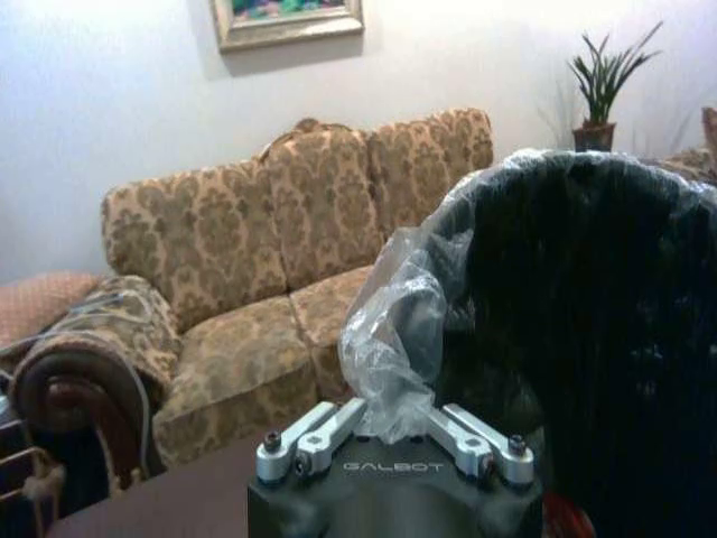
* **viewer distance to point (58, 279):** 63.0 in
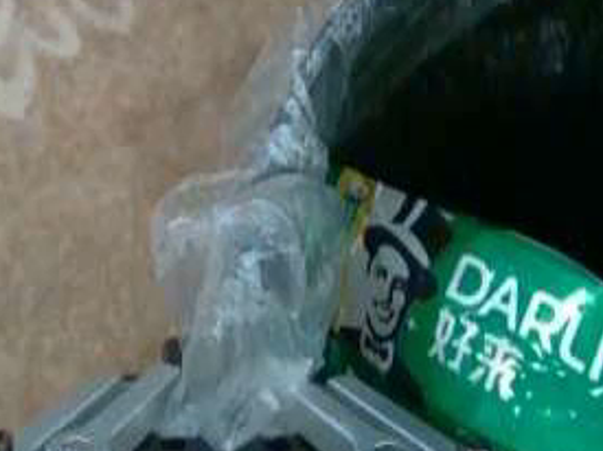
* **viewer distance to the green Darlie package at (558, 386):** 8.0 in
